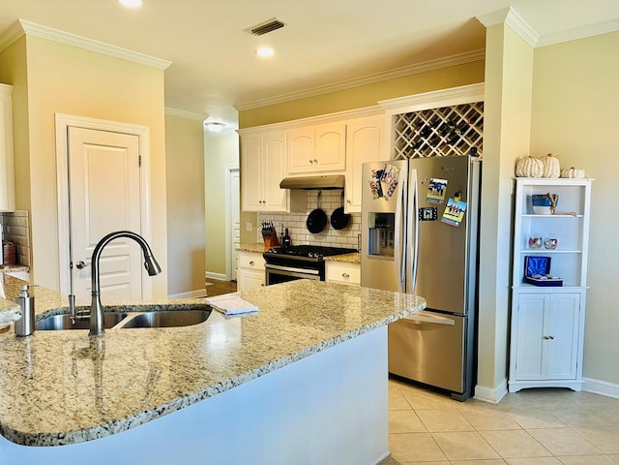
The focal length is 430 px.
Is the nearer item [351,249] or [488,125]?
[488,125]

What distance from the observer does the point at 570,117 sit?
125 inches

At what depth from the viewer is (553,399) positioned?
3051 mm

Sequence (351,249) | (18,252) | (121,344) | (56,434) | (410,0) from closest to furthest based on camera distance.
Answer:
(56,434)
(121,344)
(410,0)
(18,252)
(351,249)

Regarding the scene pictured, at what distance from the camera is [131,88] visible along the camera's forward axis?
143 inches

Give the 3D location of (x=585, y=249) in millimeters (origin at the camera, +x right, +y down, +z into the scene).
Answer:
(1999, 123, 3086)

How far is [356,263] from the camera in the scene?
376cm

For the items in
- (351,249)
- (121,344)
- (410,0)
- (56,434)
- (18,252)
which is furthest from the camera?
(351,249)

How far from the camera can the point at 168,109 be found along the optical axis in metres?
5.71

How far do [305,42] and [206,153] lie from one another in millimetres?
4604

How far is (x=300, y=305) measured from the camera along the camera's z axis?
6.43ft

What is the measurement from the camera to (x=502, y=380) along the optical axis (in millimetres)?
3121

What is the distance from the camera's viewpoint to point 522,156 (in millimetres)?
3277

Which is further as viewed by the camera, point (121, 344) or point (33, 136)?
point (33, 136)

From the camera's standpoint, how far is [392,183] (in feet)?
10.8

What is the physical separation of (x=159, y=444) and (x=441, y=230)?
7.73 feet

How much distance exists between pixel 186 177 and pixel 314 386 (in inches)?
191

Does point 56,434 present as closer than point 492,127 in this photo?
Yes

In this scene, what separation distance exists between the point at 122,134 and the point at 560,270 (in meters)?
3.66

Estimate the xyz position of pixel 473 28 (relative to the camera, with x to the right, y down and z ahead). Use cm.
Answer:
(118, -147, 307)

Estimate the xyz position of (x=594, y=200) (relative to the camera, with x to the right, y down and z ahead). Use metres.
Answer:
(2.09, -0.24, 3.12)

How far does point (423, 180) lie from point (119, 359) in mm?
2432

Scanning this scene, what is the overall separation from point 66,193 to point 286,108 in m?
2.67
